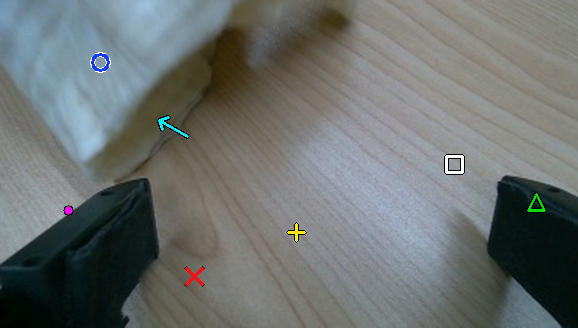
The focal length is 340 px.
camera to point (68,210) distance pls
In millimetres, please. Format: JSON {"value_mm": 101}
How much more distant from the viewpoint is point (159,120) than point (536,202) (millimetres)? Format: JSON {"value_mm": 40}
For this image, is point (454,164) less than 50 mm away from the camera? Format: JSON {"value": false}
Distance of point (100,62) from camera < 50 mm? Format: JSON {"value": false}
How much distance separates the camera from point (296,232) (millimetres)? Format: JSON {"value_mm": 98}
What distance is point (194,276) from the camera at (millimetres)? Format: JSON {"value_mm": 92}
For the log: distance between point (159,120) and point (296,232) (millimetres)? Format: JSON {"value_mm": 56}
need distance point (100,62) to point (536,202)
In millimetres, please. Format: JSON {"value_mm": 113}
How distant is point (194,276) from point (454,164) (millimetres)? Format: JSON {"value_mm": 85}
